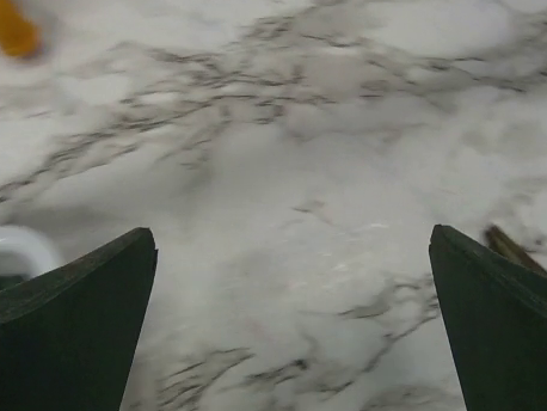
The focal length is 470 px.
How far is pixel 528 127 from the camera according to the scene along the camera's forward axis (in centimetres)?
22.4

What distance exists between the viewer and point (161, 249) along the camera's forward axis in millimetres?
211

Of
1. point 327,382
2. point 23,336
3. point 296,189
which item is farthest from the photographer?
point 296,189

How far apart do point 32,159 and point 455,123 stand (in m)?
0.203

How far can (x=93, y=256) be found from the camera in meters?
0.122

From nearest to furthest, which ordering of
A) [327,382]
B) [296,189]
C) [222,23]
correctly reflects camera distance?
[327,382] → [296,189] → [222,23]

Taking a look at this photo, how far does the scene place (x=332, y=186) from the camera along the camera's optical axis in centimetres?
21.7

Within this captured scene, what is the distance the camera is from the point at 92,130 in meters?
0.228

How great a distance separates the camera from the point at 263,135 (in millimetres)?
225

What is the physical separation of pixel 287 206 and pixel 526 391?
0.142m

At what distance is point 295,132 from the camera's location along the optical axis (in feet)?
0.741

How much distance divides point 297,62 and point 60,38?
0.123 m

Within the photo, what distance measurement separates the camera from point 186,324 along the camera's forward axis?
201mm

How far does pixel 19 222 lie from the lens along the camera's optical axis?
0.215m

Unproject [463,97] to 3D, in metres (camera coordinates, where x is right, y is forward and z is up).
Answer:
(0.097, 0.230, 0.055)

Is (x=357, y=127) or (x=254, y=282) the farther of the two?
(x=357, y=127)

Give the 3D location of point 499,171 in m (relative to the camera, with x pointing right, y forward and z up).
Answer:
(0.109, 0.217, 0.016)

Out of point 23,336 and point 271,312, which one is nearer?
point 23,336

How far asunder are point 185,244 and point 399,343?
10.1 cm

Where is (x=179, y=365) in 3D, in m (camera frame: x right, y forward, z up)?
(-0.037, 0.196, -0.064)

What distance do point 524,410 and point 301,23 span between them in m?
0.212

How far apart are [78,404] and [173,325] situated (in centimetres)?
9.6

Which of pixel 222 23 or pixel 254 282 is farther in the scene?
pixel 222 23
